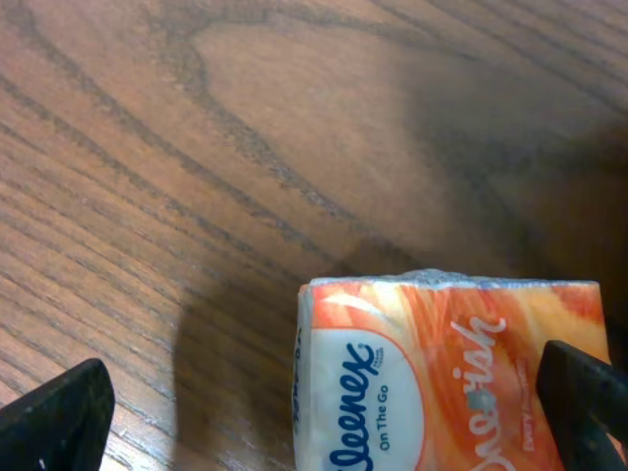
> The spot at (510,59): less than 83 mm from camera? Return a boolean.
False
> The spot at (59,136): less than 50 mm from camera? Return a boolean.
False
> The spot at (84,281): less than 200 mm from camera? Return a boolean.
True
